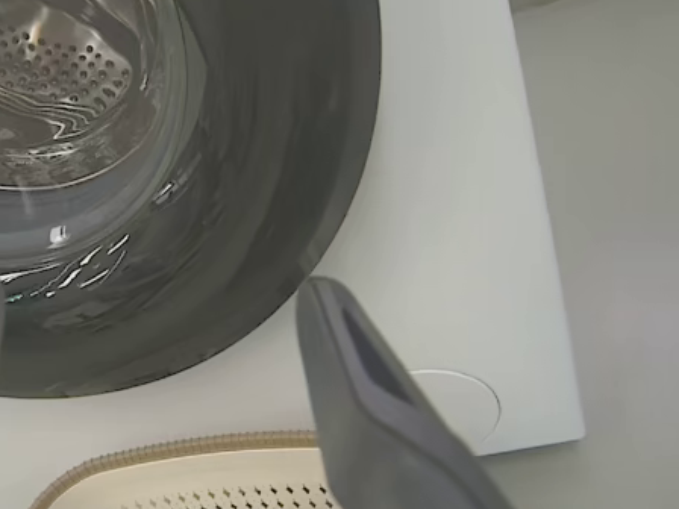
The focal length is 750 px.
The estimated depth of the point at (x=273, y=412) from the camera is 584mm.
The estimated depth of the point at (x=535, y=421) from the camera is 610mm.
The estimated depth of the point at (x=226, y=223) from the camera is 425mm.
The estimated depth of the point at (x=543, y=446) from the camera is 628mm.
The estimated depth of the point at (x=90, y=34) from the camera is 423mm.
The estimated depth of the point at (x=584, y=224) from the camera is 851mm.
